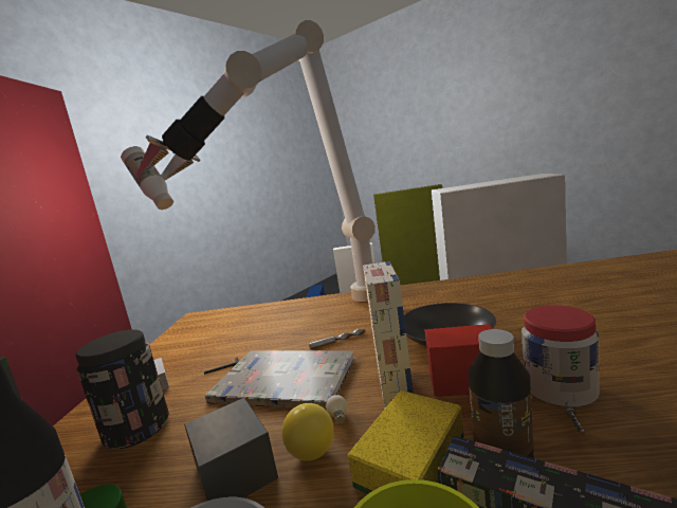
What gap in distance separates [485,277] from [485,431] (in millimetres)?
582

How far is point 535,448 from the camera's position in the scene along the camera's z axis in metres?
0.370

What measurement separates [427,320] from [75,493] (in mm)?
534

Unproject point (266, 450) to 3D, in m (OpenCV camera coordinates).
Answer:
(-0.073, 0.197, 0.371)

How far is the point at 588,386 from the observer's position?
15.95 inches

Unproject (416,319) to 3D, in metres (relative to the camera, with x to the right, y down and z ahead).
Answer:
(0.140, 0.117, 0.668)

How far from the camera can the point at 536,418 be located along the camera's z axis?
0.409 meters

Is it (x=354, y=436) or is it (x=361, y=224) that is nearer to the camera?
(x=354, y=436)

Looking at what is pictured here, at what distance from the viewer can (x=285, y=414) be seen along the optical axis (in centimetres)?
48.6

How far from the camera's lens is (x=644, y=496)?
264 millimetres

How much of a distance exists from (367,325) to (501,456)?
411 millimetres

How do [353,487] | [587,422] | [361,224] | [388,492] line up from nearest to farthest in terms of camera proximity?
1. [388,492]
2. [353,487]
3. [587,422]
4. [361,224]

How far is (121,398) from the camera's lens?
451 mm

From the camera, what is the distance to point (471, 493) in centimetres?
30.1

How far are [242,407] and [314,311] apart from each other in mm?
422

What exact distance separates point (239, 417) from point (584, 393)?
378 mm

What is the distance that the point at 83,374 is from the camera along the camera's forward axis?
1.453 feet

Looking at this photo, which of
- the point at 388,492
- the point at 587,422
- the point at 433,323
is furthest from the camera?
the point at 433,323

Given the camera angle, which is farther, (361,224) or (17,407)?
(361,224)

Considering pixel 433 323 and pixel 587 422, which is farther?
pixel 433 323

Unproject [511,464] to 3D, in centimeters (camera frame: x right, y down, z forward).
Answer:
(14.4, 17.5, 30.8)

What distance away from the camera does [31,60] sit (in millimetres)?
2134

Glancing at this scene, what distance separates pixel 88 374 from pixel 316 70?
635 mm
